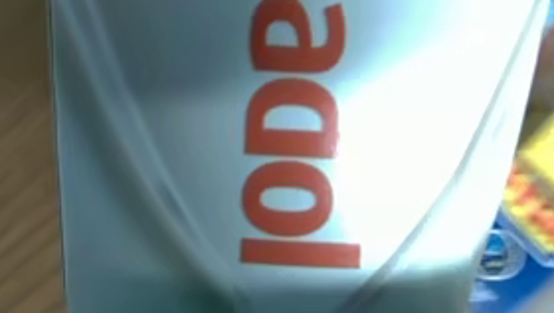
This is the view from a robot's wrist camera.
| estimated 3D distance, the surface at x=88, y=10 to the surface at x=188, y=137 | 15mm |
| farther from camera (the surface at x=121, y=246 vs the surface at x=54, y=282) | the surface at x=54, y=282 |
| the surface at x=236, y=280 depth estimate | 65mm |
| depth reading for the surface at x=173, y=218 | 64mm |
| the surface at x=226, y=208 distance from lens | 63mm |
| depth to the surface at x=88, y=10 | 60mm |
